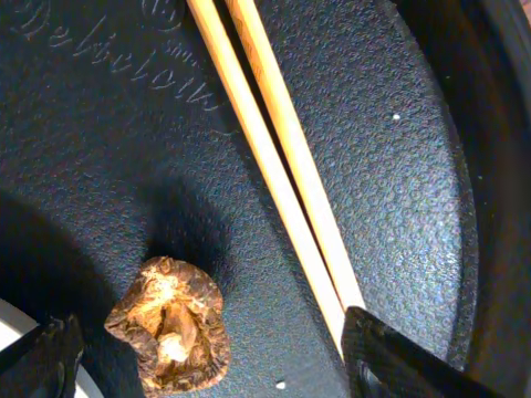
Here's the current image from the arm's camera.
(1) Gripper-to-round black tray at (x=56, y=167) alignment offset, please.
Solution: 5.3 centimetres left; 2.9 centimetres up.
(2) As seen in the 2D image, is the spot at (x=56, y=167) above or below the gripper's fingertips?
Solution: Above.
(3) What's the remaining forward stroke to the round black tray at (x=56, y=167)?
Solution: ~4.3 centimetres.
